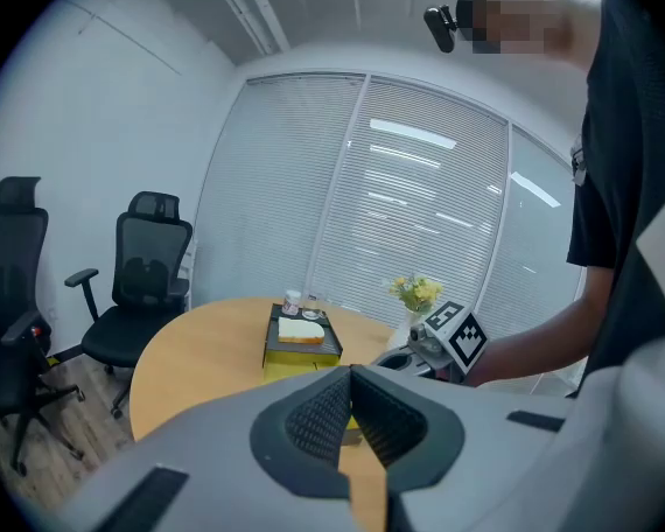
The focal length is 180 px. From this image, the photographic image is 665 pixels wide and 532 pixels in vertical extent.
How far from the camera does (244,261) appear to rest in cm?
123.5

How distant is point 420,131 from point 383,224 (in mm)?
693

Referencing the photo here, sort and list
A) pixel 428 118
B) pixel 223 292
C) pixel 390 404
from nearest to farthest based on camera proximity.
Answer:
pixel 390 404
pixel 428 118
pixel 223 292

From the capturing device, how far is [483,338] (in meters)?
0.176

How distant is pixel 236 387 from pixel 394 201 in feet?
3.626

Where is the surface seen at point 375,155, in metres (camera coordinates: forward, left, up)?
(0.987, -0.257, 0.694)

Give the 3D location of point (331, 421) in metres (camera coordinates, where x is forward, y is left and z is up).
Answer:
(0.070, 0.001, -0.077)

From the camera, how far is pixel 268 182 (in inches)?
45.25

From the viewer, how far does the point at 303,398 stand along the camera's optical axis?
62 millimetres

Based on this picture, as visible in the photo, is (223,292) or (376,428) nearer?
(376,428)

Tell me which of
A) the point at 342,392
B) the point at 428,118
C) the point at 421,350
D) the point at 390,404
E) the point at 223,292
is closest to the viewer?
the point at 390,404

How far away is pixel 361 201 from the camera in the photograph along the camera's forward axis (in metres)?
1.028

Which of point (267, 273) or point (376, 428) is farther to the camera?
point (267, 273)

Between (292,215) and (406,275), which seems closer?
(406,275)

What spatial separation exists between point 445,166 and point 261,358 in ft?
4.391

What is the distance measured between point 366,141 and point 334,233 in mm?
639

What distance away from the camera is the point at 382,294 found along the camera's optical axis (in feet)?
3.410

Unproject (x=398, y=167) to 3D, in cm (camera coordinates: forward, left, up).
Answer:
(96.4, -39.5, 61.1)

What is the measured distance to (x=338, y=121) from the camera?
1.018m

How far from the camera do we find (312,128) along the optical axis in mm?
1059

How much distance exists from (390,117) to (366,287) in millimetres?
1146

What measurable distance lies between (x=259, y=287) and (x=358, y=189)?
945mm

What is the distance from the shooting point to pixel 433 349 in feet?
0.646
